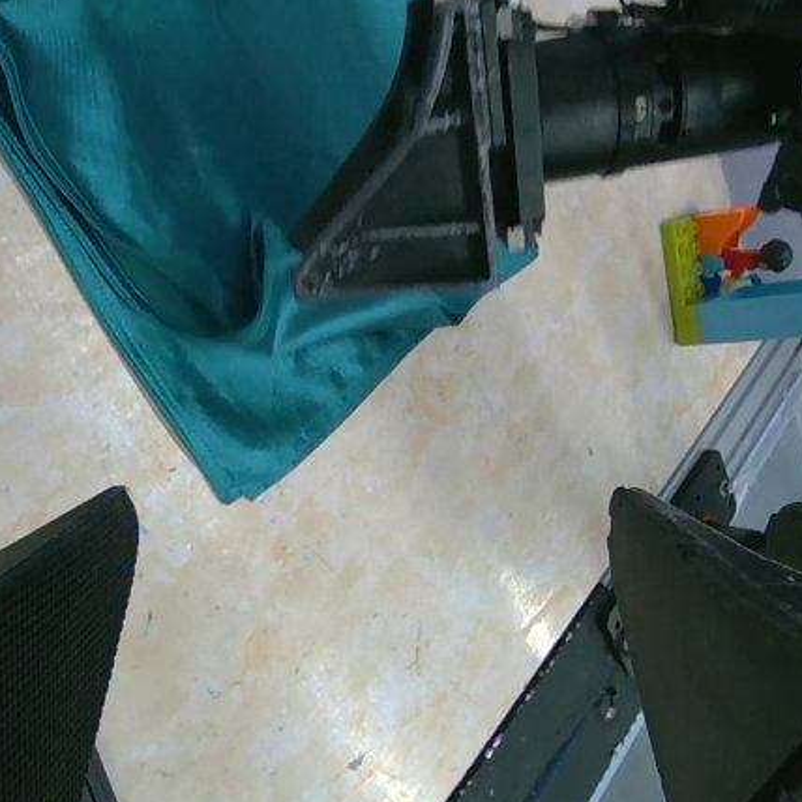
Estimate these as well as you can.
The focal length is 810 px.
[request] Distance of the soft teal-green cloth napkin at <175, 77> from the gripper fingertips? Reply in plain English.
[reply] 0.27 m.
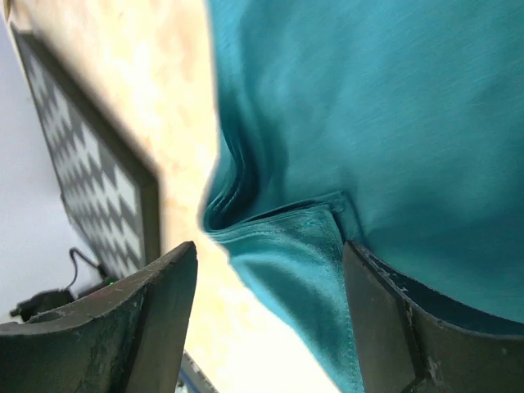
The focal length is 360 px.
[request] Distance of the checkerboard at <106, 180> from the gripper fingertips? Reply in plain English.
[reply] 0.27 m.
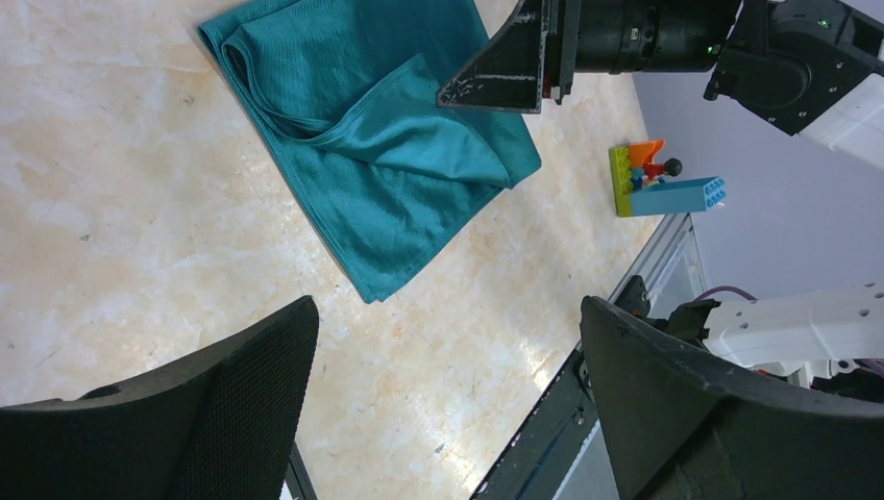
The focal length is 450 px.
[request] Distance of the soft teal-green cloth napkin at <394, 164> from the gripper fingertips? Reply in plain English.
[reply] 0.24 m.
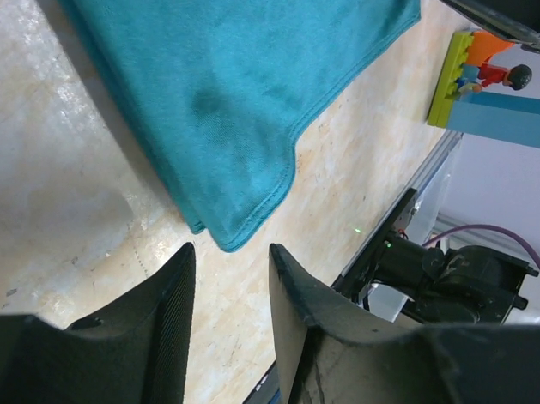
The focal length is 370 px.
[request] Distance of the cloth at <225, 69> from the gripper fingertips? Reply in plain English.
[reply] 0.07 m.
